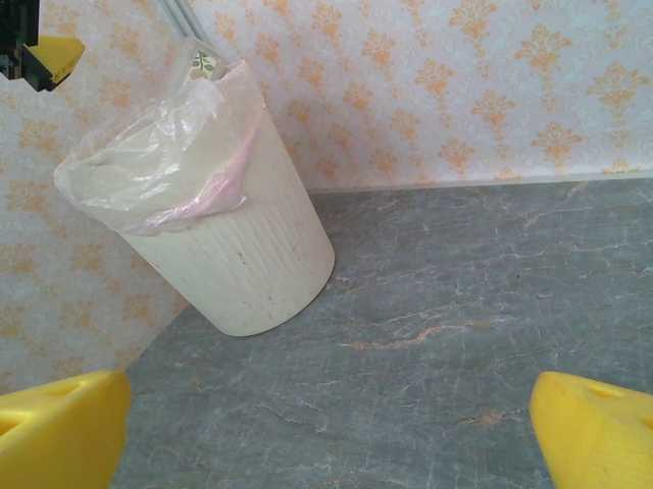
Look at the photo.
Estimate how far from the lens the spot at (x=19, y=343) is. I need it in inches. Roughly is fine. Return JSON.
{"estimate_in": 23}
What's the camera depth reading for the spot at (x=535, y=261) in inches? Roughly is fine. Return JSON.
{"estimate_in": 17}
how far behind the spot at (x=111, y=386), depth-wise, is the spot at (x=251, y=263) in inches? Roughly is fine. Return JSON.
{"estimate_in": 16}
Checking: how far is the pinkish liner @ (x=219, y=189) from my camera right now in inches? Roughly is fine. Return JSON.
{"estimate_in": 17}
